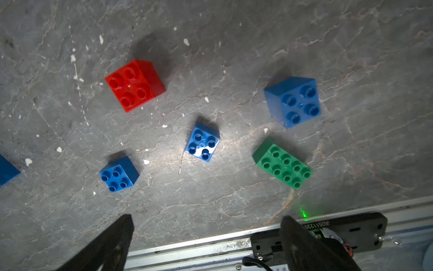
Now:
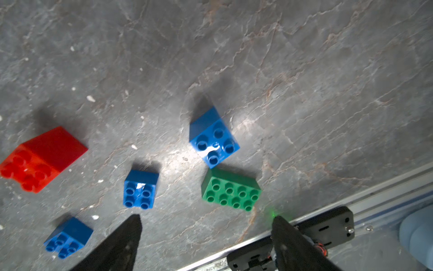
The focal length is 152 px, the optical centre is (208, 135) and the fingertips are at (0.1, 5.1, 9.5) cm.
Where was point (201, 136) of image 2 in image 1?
[287, 95]
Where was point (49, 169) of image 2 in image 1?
[149, 91]
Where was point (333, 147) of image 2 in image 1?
[387, 146]
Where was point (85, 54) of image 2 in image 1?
out of view
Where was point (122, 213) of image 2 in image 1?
[172, 165]
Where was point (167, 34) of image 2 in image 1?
out of view
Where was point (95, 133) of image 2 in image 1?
[177, 77]
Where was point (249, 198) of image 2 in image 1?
[299, 175]
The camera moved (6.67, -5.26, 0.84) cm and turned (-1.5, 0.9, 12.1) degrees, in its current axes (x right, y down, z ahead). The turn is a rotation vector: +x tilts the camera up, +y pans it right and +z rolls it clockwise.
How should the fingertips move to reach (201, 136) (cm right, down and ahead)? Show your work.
Match in image 1: (287, 95)
Lens distortion: small
Corrected for the turn = (287, 95) rotated by (1.5, -0.9, -12.1) degrees = (274, 76)
Disparity in x = 274 − 201 = 73 px
Pixels from centre = 274 − 208 = 66 px
Depth = (focal length × move right − pixels from centre × move ahead) ÷ disparity = (152 × 6.67 − 66 × 0.84) ÷ 73 = (1013.84 − 55.44) ÷ 73 = 958.4 ÷ 73 = 13.1 cm
Right of the camera = (x − centre x) × depth ÷ focal length = (201 − 208) × 13.1 ÷ 152 = -0.6 cm
Down from the camera = (y − centre y) × depth ÷ focal length = (136 − 135) × 13.1 ÷ 152 = 0.1 cm
Offset = (right, down, depth) − fingertips = (-0.6, 0.1, 13.1) − (0.1, 5.1, 9.5) = (-0.7, -5.0, 3.6) cm
Between the fingers? no
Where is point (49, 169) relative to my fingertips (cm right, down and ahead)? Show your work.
Match in image 1: (149, 91)
Lens distortion: small
Corrected for the turn = (149, 91) rotated by (1.5, -0.9, -12.1) degrees = (137, 100)
Disparity in x = 137 − 49 = 88 px
Pixels from centre = 137 − 208 = -71 px
Depth = (focal length × move right − pixels from centre × move ahead) ÷ disparity = (152 × 6.67 − (-71) × 0.84) ÷ 88 = (1013.84 − (-59.64)) ÷ 88 = 1073.48 ÷ 88 = 12.2 cm
Right of the camera ≈ -12.8 cm
Down from the camera ≈ 2.5 cm
Offset = (right, down, depth) − fingertips = (-12.8, 2.5, 12.2) − (0.1, 5.1, 9.5) = (-12.9, -2.6, 2.7) cm
Between the fingers? no
